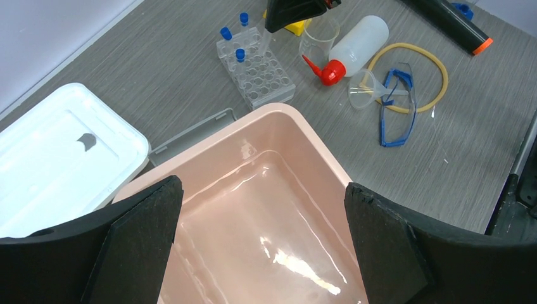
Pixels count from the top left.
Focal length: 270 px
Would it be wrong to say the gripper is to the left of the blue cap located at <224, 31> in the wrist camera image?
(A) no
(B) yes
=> B
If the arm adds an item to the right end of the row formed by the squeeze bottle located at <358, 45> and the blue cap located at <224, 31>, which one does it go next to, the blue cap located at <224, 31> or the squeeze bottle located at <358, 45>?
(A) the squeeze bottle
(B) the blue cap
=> A
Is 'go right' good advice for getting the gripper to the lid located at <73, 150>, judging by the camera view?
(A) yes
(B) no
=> B
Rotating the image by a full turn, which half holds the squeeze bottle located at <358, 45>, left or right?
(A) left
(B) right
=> B
